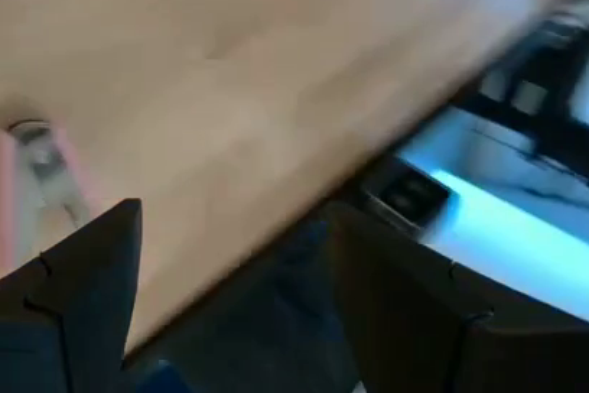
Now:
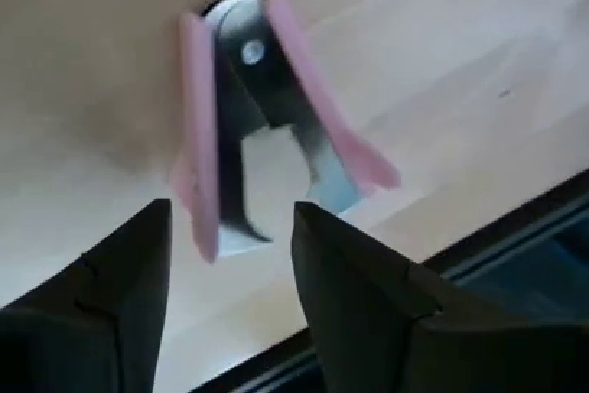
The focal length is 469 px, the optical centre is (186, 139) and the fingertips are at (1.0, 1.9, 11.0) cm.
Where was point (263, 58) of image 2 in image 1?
[50, 162]
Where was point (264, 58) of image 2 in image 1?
[51, 162]
